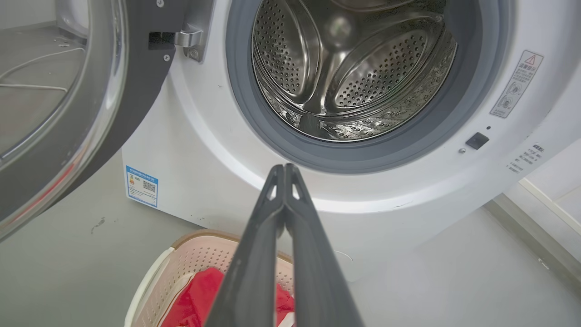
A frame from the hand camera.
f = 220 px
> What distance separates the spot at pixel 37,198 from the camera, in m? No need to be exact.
0.15 meters
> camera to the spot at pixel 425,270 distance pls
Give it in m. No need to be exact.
0.76 meters
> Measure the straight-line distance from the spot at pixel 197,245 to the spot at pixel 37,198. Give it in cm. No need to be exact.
30 centimeters
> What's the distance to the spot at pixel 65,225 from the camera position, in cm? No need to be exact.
45 centimeters
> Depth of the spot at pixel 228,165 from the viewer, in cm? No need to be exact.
40 centimeters
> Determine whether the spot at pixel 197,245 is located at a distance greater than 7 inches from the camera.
yes
